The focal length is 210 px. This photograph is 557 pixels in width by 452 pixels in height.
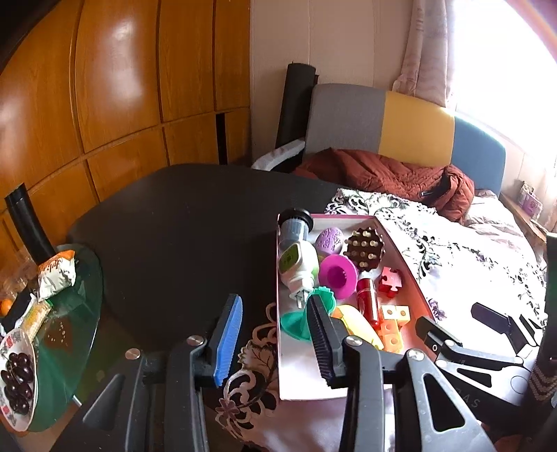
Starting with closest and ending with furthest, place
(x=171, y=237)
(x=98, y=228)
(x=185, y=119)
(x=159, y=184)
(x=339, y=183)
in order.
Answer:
(x=171, y=237) < (x=98, y=228) < (x=159, y=184) < (x=339, y=183) < (x=185, y=119)

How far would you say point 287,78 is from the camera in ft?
3.187

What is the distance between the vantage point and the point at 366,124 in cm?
84.3

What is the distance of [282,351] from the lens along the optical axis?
0.208 meters

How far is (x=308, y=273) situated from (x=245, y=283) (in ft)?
0.304

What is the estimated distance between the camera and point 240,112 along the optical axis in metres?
1.202

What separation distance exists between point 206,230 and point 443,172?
2.938 ft

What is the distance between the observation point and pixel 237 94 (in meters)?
1.115

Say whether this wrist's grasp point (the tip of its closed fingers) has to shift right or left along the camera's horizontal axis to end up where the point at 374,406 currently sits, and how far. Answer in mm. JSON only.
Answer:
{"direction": "right", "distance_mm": 29}

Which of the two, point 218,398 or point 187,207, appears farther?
point 187,207

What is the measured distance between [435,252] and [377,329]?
0.248 meters

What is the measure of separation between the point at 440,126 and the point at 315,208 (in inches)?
34.20

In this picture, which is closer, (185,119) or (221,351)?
(221,351)

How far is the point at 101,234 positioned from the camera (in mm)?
394

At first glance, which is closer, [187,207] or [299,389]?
[299,389]

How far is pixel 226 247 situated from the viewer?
13.88 inches

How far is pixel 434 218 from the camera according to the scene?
0.434 m

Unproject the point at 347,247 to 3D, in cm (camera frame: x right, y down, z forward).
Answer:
(11.2, 0.6, 31.2)

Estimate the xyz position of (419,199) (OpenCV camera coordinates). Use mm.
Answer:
(508, -152, 611)

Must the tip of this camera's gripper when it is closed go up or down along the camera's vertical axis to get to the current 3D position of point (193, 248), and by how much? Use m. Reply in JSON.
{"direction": "up", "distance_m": 0.026}

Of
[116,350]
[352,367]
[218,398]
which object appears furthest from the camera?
[116,350]

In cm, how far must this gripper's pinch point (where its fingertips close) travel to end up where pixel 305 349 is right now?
11.7

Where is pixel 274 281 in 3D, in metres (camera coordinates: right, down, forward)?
(0.001, 0.053, 0.292)

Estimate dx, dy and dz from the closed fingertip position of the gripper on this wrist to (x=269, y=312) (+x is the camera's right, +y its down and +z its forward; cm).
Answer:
(-0.5, 5.0, 12.0)

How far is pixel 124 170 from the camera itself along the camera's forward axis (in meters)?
0.661

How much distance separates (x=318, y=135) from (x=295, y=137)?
0.156 meters

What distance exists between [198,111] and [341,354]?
46.07 inches
